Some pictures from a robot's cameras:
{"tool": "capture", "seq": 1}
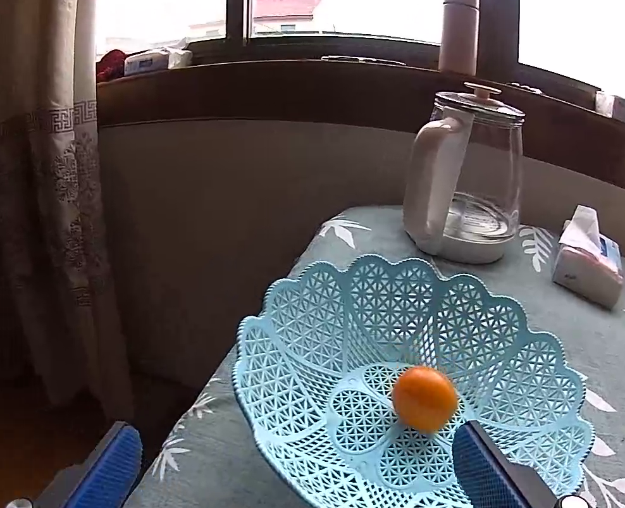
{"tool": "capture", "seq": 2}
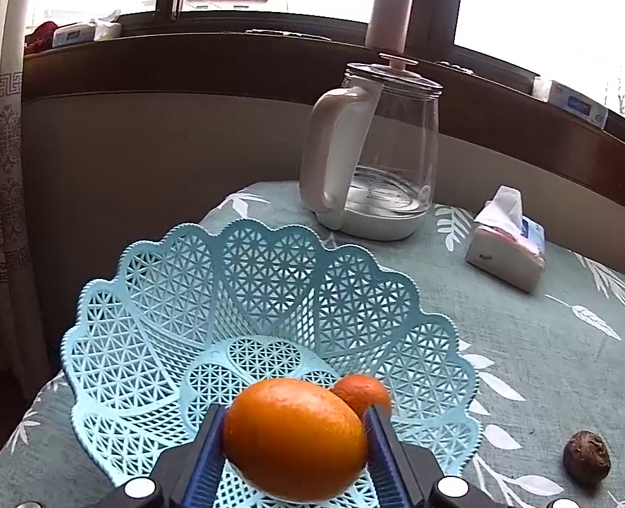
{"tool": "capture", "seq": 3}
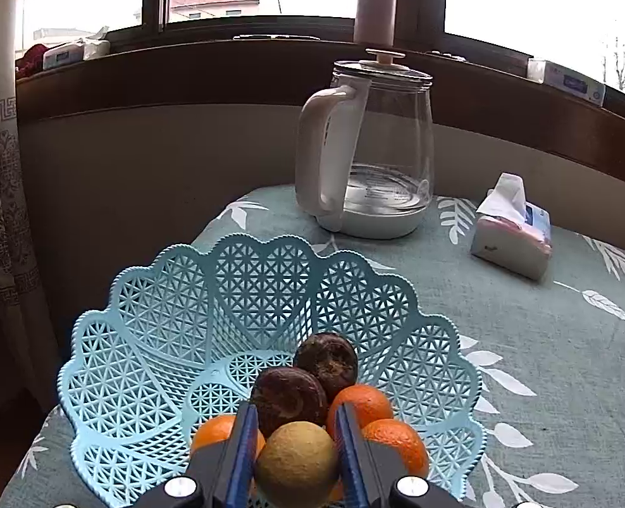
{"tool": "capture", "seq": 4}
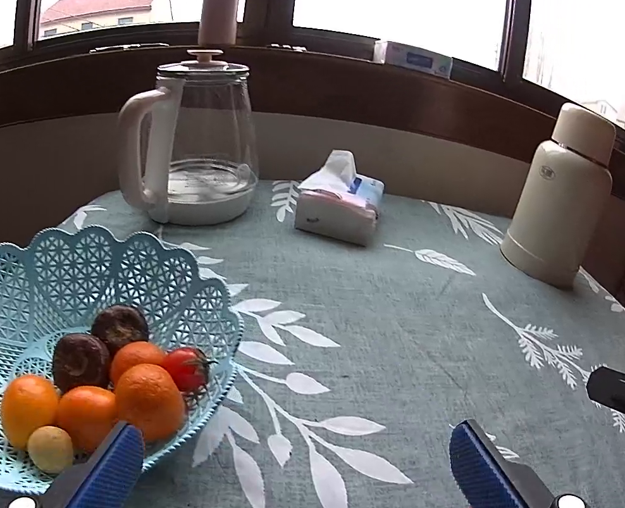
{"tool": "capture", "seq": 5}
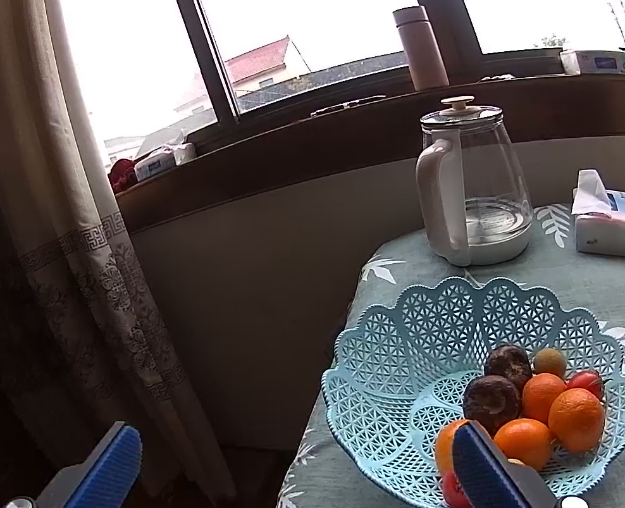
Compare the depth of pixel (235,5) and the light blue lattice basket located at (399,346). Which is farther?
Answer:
pixel (235,5)
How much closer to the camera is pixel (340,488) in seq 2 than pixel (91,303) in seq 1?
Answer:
0.71m
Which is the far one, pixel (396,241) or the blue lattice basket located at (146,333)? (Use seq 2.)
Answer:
pixel (396,241)
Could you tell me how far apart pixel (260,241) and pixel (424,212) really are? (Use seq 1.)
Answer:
0.45m
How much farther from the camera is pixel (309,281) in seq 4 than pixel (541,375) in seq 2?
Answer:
0.08m
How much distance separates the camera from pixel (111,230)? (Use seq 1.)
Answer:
0.89m
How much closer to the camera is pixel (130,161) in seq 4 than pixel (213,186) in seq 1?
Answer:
0.41m
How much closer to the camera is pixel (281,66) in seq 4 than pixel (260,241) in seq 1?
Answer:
0.19m
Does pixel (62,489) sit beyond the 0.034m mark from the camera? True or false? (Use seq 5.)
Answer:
true
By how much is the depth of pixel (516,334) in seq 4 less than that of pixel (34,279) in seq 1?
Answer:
0.48m
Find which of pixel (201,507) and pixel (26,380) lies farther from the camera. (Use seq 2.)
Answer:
pixel (26,380)
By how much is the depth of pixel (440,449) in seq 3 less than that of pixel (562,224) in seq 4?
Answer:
0.27m
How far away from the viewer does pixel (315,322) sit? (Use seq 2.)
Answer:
0.27m
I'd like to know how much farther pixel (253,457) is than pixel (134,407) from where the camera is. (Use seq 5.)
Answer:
0.17m
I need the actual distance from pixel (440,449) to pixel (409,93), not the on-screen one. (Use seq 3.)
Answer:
0.34m
